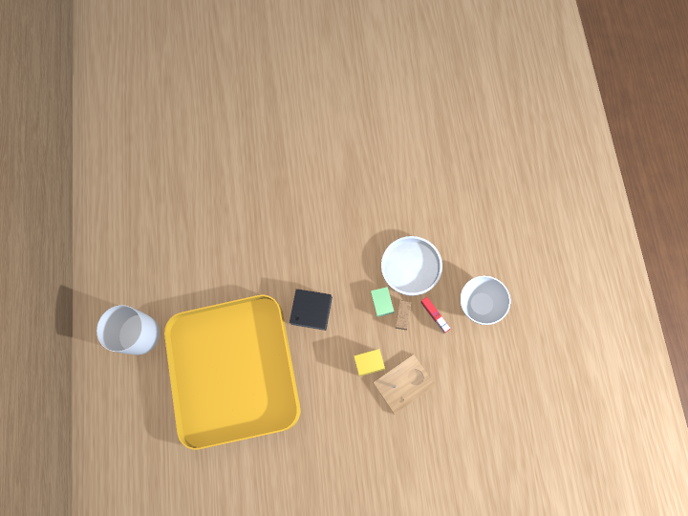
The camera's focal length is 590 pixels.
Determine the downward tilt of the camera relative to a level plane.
75 deg

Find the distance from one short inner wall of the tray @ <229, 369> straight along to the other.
26 cm

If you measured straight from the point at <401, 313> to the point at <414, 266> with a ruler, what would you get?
10 cm

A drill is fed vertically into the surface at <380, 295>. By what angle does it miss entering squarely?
0 deg

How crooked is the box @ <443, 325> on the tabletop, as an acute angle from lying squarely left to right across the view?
55 deg

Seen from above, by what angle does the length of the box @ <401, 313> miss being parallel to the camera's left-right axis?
80 deg

